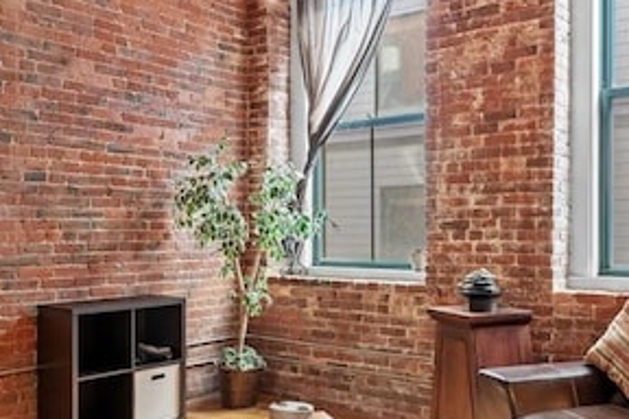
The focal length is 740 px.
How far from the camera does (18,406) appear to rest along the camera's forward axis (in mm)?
4223

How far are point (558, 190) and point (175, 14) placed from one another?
281 cm

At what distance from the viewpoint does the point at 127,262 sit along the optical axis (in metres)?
4.81

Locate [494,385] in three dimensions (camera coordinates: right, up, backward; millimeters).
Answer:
(795, -777, -3219)

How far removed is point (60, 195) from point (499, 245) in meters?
2.61

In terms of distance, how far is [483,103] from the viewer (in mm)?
4425

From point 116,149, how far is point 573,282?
290 centimetres

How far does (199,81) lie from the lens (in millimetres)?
5336

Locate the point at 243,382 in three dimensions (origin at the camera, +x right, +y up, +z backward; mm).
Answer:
(-495, -1221, -5168)

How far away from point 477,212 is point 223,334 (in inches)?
84.7

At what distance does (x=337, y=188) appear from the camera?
18.3 ft

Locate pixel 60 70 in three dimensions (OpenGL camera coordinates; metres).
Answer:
(-1.50, 0.81, -4.48)

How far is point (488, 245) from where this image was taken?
14.4ft

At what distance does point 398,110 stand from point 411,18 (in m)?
0.63

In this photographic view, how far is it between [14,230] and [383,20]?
2.79 meters

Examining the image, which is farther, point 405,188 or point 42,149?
point 405,188

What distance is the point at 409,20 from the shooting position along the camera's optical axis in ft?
17.2

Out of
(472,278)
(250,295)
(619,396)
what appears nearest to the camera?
(619,396)

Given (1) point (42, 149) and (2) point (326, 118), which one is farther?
(2) point (326, 118)

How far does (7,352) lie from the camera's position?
13.7 ft

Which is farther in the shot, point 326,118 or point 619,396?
point 326,118

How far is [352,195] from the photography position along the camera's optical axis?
5.49 metres

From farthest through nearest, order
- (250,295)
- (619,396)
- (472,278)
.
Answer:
(250,295)
(472,278)
(619,396)
